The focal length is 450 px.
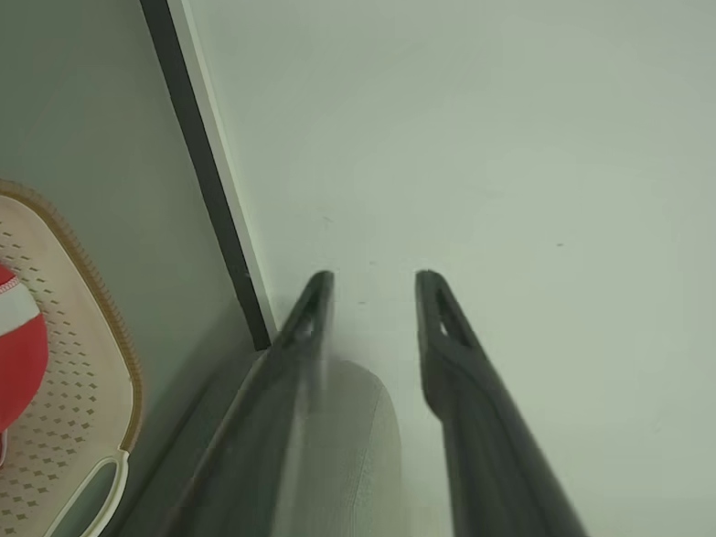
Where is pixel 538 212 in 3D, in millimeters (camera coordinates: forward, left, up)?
(635, -264, 81)

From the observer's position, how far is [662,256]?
62.2cm

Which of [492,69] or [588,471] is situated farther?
[588,471]

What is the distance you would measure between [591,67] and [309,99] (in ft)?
1.180

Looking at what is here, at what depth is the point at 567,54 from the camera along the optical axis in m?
0.524

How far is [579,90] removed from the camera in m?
0.543

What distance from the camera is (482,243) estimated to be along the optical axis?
26.68 inches

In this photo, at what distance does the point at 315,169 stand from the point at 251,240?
0.160m

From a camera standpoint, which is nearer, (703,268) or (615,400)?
(703,268)

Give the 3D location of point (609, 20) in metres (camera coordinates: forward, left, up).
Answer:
(0.497, -0.295, 0.290)

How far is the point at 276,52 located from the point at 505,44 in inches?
11.37

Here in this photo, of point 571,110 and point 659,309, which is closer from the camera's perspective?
point 571,110

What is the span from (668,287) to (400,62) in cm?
51.5

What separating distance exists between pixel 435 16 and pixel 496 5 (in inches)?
2.79

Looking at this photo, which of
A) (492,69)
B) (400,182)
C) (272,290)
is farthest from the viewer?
(272,290)

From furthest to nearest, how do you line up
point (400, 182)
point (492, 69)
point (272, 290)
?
point (272, 290), point (400, 182), point (492, 69)

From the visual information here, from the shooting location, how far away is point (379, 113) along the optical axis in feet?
1.966

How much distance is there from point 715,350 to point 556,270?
1.007ft

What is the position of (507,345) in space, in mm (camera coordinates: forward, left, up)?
(733, -254, -129)

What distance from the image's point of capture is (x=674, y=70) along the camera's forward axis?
0.511m

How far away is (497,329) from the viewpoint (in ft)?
2.397

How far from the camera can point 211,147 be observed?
0.609 m

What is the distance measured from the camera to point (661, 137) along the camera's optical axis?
552mm
